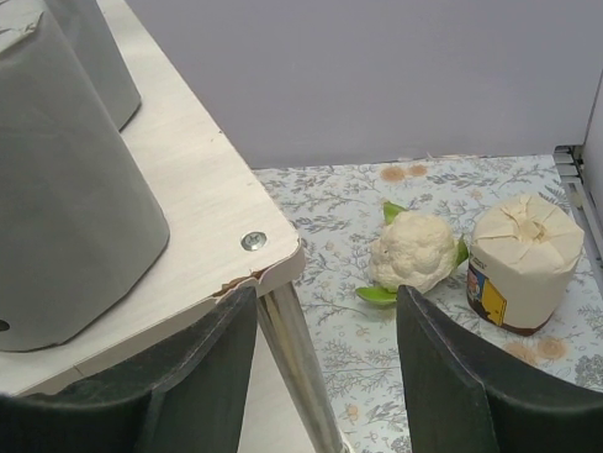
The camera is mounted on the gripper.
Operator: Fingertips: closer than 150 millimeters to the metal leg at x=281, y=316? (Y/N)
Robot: Y
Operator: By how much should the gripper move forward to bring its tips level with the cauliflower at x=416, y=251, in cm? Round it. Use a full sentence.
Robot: Depth-wise, along the approach, the cauliflower at x=416, y=251 lies in front of the fingers by 27 centimeters.
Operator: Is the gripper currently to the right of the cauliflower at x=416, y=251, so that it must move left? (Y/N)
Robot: N
